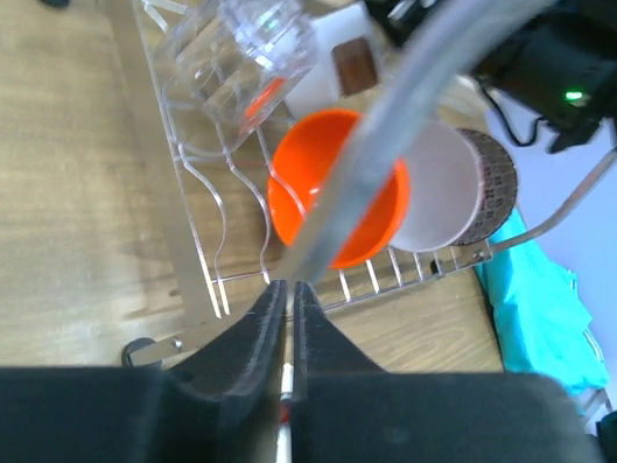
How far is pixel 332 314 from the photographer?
16.20 inches

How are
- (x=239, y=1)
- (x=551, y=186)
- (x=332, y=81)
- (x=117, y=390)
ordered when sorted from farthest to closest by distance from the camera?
(x=551, y=186)
(x=332, y=81)
(x=239, y=1)
(x=117, y=390)

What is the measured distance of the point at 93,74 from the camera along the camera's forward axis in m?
0.326

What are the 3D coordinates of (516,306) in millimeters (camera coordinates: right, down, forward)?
(269, 97, 588)

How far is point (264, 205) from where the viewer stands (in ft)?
1.288

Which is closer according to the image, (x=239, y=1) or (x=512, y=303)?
(x=239, y=1)

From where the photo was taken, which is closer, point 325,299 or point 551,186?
point 325,299

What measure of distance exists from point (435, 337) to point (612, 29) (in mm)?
352

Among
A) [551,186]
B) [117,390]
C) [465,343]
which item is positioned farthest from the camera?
[551,186]

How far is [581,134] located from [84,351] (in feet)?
1.052

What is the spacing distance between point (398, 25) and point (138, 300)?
24.0 centimetres

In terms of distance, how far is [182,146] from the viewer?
0.358 metres

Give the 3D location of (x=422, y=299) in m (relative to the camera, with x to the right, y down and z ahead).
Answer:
(0.130, 0.077, 0.519)

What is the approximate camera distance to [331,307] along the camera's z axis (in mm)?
396

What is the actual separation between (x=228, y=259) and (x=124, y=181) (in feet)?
0.307

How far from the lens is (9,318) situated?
0.792ft

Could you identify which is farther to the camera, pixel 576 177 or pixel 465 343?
pixel 576 177

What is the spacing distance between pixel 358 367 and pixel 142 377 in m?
0.051

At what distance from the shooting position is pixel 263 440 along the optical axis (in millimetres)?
81

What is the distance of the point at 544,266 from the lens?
72.7 cm

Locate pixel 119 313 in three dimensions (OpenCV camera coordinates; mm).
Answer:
(-117, 51, 282)

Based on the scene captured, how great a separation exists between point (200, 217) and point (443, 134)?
0.204 meters

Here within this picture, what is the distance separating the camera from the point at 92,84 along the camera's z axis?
0.322 metres
